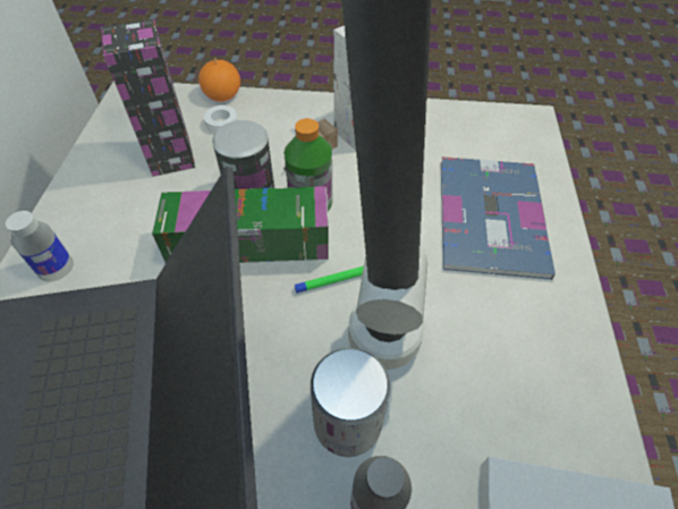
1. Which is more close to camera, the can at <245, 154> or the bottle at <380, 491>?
The bottle.
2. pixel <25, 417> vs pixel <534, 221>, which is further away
Pixel <534, 221>.
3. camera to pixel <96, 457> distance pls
504 mm.
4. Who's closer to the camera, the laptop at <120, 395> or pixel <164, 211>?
The laptop at <120, 395>.
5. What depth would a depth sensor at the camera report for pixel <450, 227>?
691 mm.
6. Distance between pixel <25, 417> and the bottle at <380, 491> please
390 mm.
